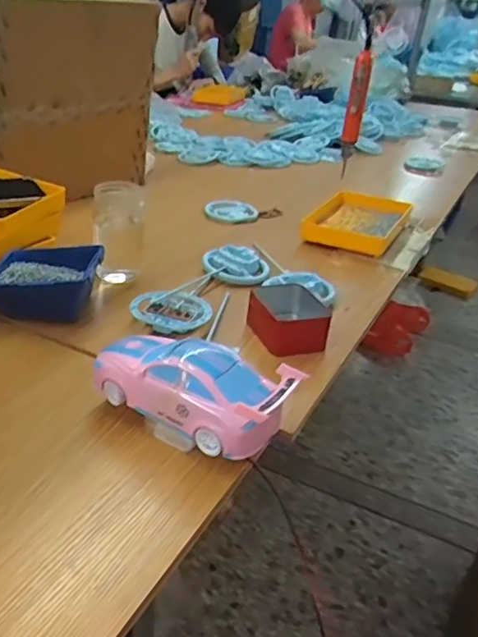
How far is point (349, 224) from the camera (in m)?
0.99
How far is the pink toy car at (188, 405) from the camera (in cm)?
56.5
